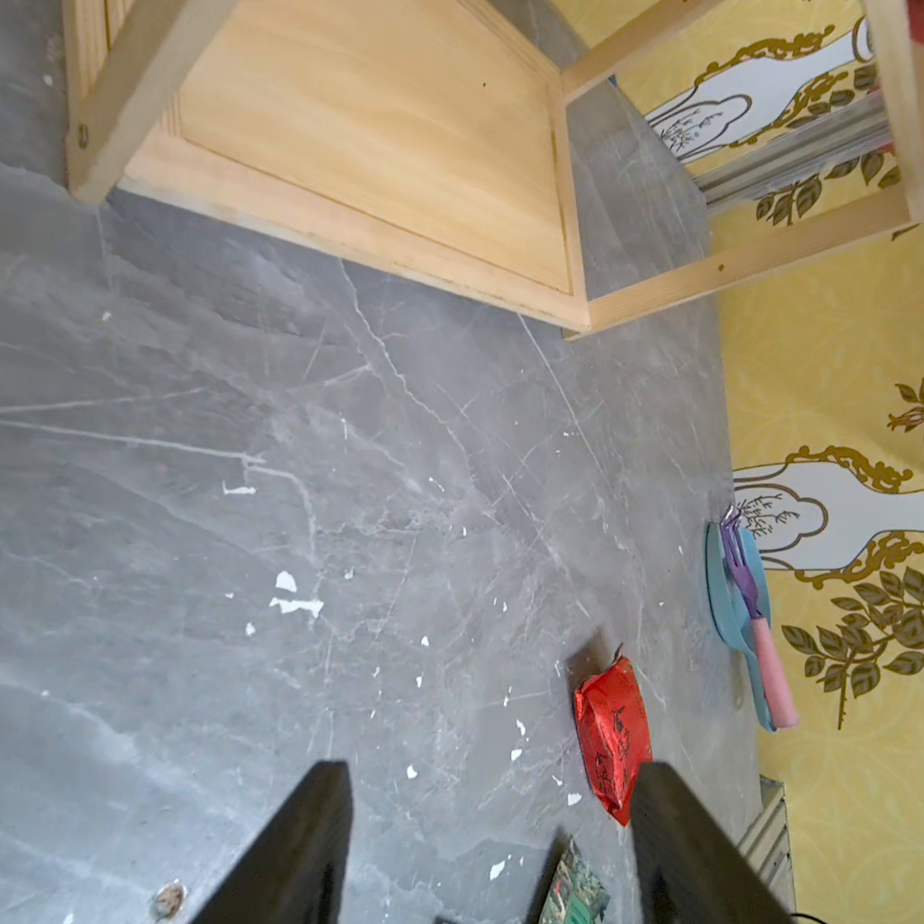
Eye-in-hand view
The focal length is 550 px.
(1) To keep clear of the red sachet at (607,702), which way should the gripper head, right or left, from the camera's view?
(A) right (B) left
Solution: B
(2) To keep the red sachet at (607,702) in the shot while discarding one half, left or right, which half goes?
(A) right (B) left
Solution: B
